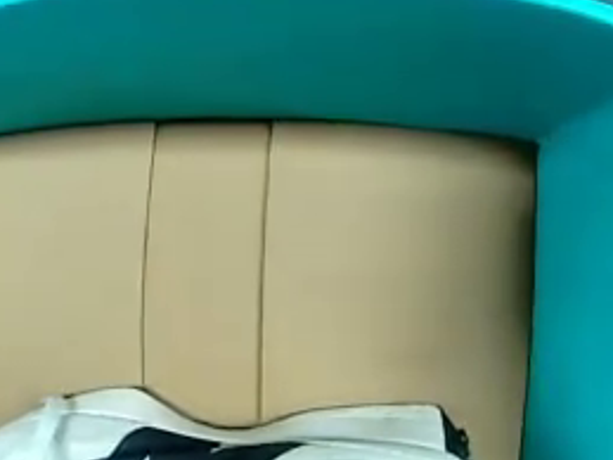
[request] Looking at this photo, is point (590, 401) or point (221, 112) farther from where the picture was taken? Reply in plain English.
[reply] I'd go with point (221, 112).
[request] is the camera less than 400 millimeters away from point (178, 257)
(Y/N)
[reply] Y
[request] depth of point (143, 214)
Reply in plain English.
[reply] Around 256 millimeters.
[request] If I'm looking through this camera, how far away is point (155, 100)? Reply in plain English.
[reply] I'd say 236 millimeters.
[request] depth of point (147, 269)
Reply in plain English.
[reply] Point (147, 269) sits about 254 millimeters away.
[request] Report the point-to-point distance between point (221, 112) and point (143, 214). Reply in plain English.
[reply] Straight line: 66 millimeters.
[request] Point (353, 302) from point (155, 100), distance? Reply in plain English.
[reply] The distance is about 142 millimeters.
